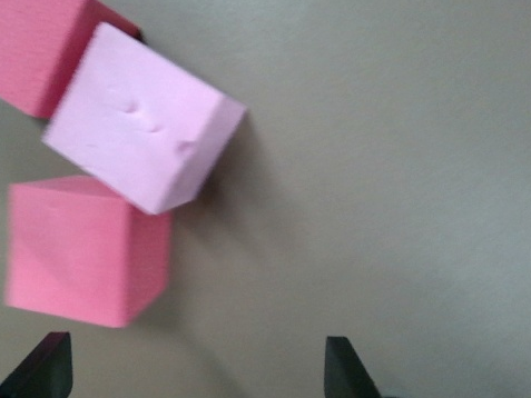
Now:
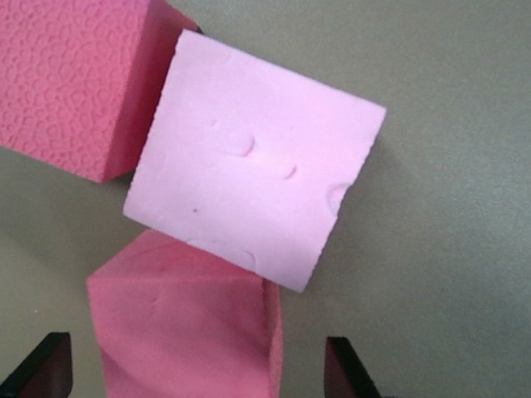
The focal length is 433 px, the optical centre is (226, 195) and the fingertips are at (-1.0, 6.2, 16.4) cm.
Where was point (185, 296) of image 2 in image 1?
[73, 206]
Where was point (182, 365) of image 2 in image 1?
[65, 258]
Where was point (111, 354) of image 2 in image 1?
[19, 242]
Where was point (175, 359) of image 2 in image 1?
[61, 253]
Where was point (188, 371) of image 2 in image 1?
[68, 264]
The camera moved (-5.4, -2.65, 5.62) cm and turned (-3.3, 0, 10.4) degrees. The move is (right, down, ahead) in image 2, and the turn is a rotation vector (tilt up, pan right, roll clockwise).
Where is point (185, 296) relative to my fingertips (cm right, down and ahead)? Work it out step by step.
In image 1: (73, 206)
Lens distortion: small
Corrected for the turn = (73, 206) rotated by (3.3, 0, -10.4) degrees = (75, 209)
Parallax in x = 75 - 185 = -110 px
Pixels from centre = 75 - 226 = -151 px
Depth = (focal length * move right - pixels from centre * move ahead) / parallax = (433 * (-5.4) - (-151) * 5.62) / (-110) = (-2338.2 - (-848.62)) / (-110) = -1489.58 / (-110) = 13.5 cm
Right of the camera = (x - centre x) * depth / focal length = (185 - 226) * 13.5 / 433 = -1.3 cm
Down from the camera = (y - centre y) * depth / focal length = (296 - 195) * 13.5 / 433 = 3.1 cm
Offset = (right, down, depth) - fingertips = (-1.3, 3.1, 13.5) - (-1.0, 6.2, 16.4) = (-0.3, -3.1, -2.9) cm
Would the fingertips close on that exact spot? no
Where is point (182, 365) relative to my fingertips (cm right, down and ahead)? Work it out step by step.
In image 1: (65, 258)
Lens distortion: small
Corrected for the turn = (65, 258) rotated by (3.3, 0, -10.4) degrees = (78, 261)
Parallax in x = 78 - 182 = -104 px
Pixels from centre = 78 - 226 = -148 px
Depth = (focal length * move right - pixels from centre * move ahead) / parallax = (433 * (-5.4) - (-148) * 5.62) / (-104) = (-2338.2 - (-831.76)) / (-104) = -1506.44 / (-104) = 14.5 cm
Right of the camera = (x - centre x) * depth / focal length = (182 - 226) * 14.5 / 433 = -1.5 cm
Down from the camera = (y - centre y) * depth / focal length = (365 - 195) * 14.5 / 433 = 5.7 cm
Offset = (right, down, depth) - fingertips = (-1.5, 5.7, 14.5) - (-1.0, 6.2, 16.4) = (-0.5, -0.5, -1.9) cm
Would the fingertips close on that exact spot? yes
